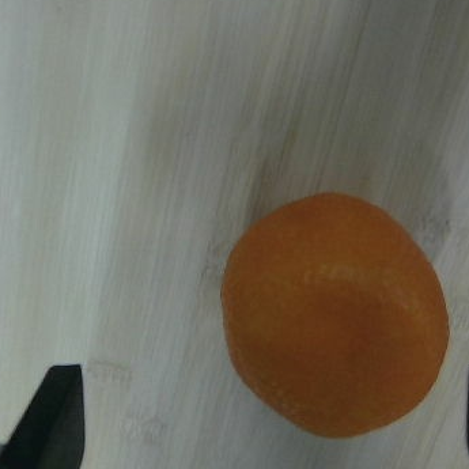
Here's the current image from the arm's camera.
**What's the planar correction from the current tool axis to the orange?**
right by 2.0 centimetres, up by 0.6 centimetres

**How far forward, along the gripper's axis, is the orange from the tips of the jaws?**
1.9 centimetres

